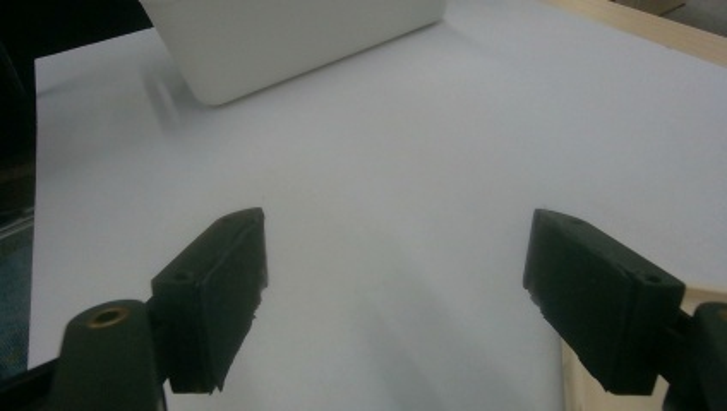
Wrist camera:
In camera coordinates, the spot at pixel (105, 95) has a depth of 13.8 inches.
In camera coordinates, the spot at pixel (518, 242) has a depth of 8.2 inches.
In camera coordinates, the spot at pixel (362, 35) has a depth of 13.4 inches.
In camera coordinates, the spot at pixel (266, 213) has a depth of 9.5 inches.
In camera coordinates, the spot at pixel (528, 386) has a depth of 6.3 inches.
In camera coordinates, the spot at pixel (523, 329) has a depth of 6.9 inches.
